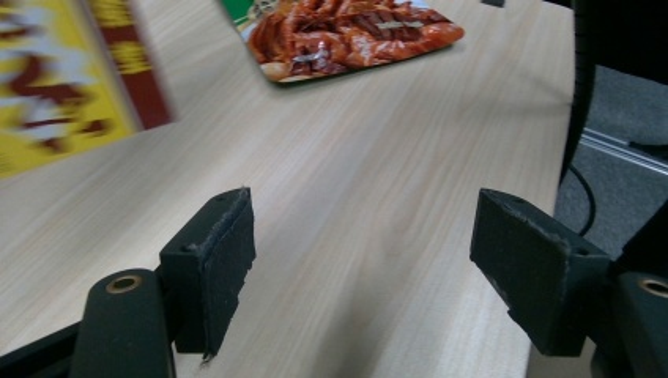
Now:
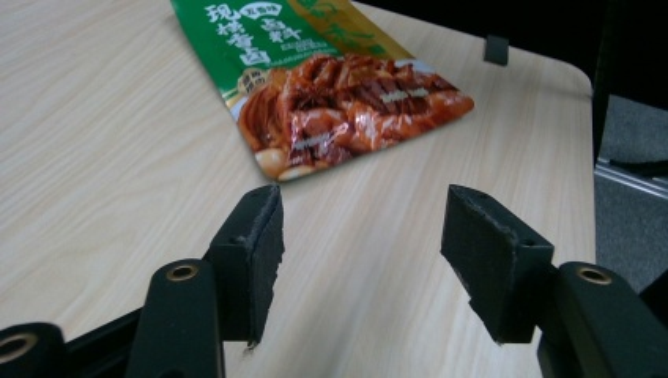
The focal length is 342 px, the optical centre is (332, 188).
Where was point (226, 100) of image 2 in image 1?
[237, 25]
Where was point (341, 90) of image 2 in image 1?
[340, 17]
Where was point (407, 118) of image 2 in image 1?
[400, 44]
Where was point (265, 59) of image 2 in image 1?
out of view
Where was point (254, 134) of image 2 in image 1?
[260, 51]
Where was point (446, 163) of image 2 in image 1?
[433, 81]
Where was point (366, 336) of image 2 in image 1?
[346, 201]
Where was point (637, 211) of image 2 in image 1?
[654, 193]
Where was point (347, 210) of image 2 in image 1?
[338, 112]
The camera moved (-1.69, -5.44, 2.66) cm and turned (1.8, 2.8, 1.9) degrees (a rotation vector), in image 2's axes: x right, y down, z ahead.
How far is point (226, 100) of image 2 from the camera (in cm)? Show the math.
In image 1: (237, 25)
Lens distortion: small
With the camera's turn undone = (237, 25) rotated by (-1.8, -2.8, -1.9) degrees = (215, 39)
Shift in y = 39 - 100 = -61 px
Pixels from centre = 39 - 188 = -149 px
Depth = (focal length * move down - pixels from centre * move ahead) / shift = (342 * (-5.44) - (-149) * 2.66) / (-61) = (-1860.48 - (-396.34)) / (-61) = -1464.14 / (-61) = 24.0 cm
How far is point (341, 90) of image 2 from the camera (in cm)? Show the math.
In image 1: (340, 17)
Lens distortion: small
With the camera's turn undone = (340, 17) rotated by (-1.8, -2.8, -1.9) degrees = (318, 30)
Shift in y = 30 - 90 = -60 px
Pixels from centre = 30 - 188 = -158 px
Depth = (focal length * move down - pixels from centre * move ahead) / shift = (342 * (-5.44) - (-158) * 2.66) / (-60) = (-1860.48 - (-420.28)) / (-60) = -1440.2 / (-60) = 24.0 cm
